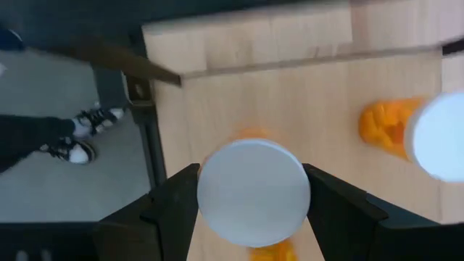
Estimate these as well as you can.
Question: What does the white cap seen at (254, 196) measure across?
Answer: ~44 millimetres.

